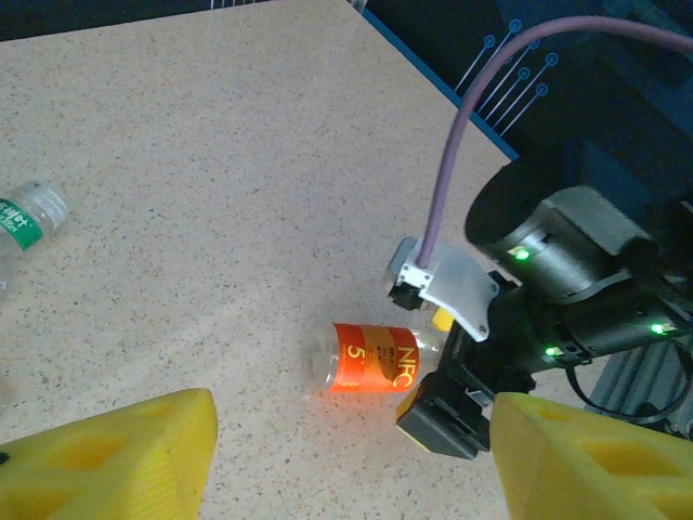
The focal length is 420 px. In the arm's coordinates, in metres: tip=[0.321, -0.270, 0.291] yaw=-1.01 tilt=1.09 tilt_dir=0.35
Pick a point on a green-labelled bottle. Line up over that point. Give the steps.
Green-labelled bottle: pixel (21, 217)
Going straight down, the gripper lands at: (216, 495)
Error right in the image ≈ -0.181 m
Error up in the image ≈ 0.175 m
Image right, in the arm's axes = (cos(yaw), sin(yaw)) = (cos(-1.01), sin(-1.01)) = (0.532, -0.847)
Image up, in the arm's axes = (-sin(yaw), cos(yaw)) = (0.847, 0.532)
Move = error right · image right + error up · image up = -0.181 · (0.532, -0.847) + 0.175 · (0.847, 0.532) = (0.052, 0.246) m
New position = tip + move = (0.321, -0.270) + (0.052, 0.246) = (0.373, -0.024) m
Length of the move = √(0.052² + 0.246²) = 0.251 m
Already lined up (within 0.02 m)? 0.251 ≥ 0.02, so no
